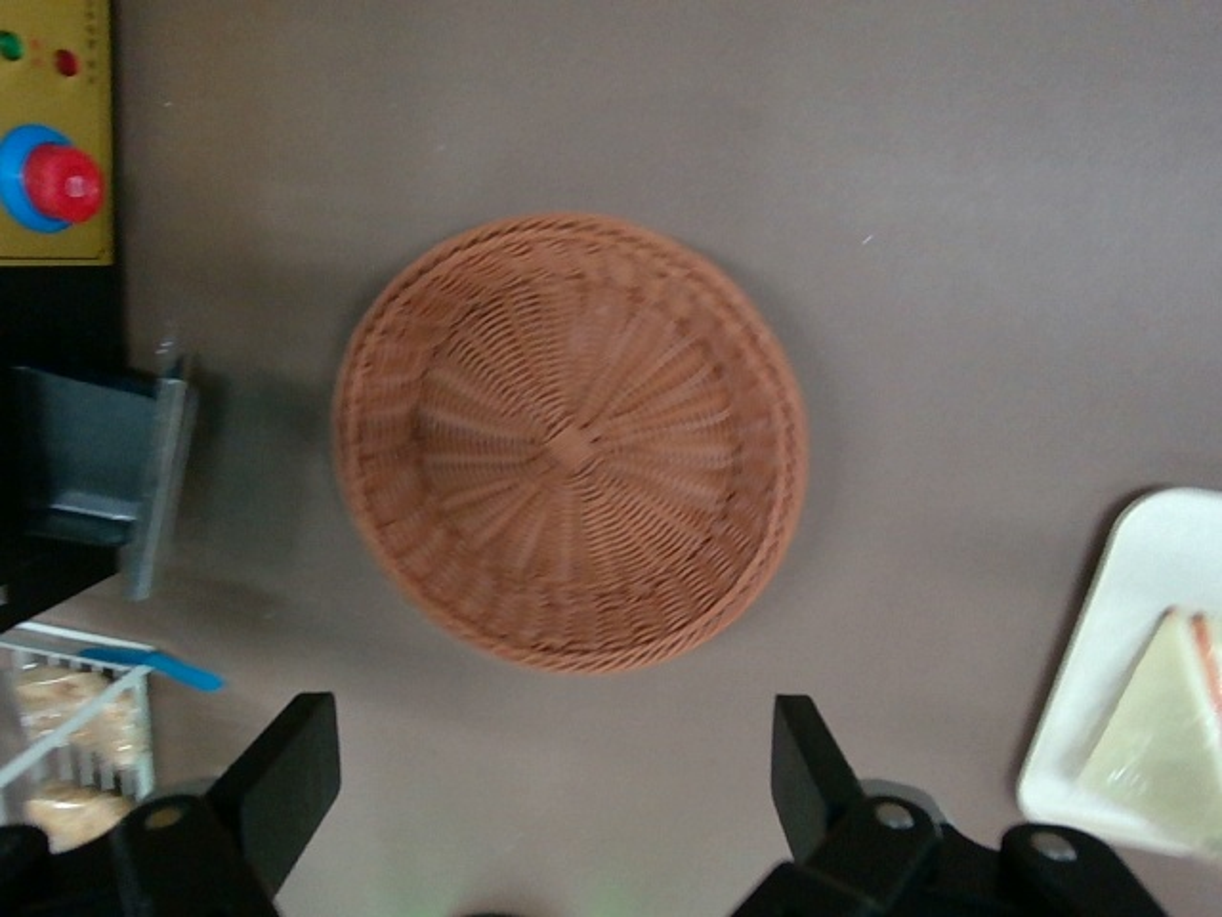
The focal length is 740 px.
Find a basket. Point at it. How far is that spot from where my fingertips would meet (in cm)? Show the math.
Where the fingertips would meet: at (561, 705), depth ≈ 16.3 cm
Basket: at (569, 421), depth ≈ 48.9 cm
Forward = object depth − fingertip depth = 48.9 − 16.3 = 32.6 cm
Right of the fingertips ≈ -1.8 cm
Down from the fingertips ≈ -8.4 cm
Total distance = √(forward² + right² + down²) = √(32.6² + (-1.8)² + (-8.4)²) = 33.7 cm
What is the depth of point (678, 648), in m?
0.478
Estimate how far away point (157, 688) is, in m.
0.624
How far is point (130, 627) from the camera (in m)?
0.607
